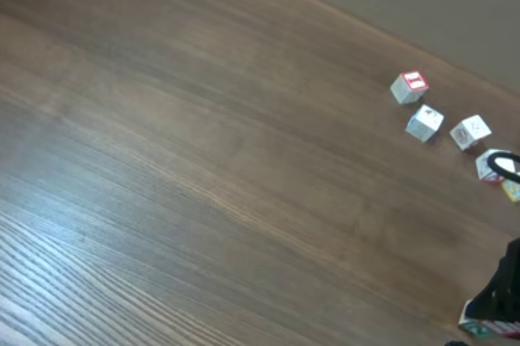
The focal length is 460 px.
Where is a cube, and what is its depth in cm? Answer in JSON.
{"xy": [408, 87], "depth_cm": 60.2}
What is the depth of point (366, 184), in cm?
56.2
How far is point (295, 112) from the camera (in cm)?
59.2
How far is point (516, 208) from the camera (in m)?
0.579
